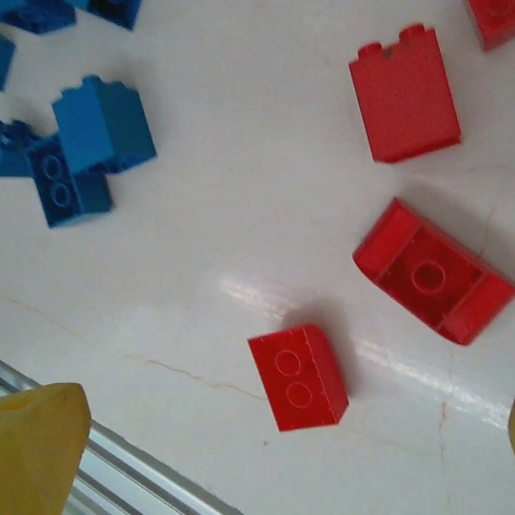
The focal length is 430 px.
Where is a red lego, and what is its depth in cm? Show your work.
Pixel: (400, 83)
Edge pixels: (359, 105), (447, 82)
Size in pixels = √((447 − 359)² + (105 − 82)²) = 91 px
Physical size ≈ 3.1 cm
Depth = focal length × physical size / size in pixels = 430 × 3.1 / 91 = 14.6 cm
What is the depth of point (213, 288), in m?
0.235
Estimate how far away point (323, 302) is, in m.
0.211
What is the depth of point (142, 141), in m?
0.229
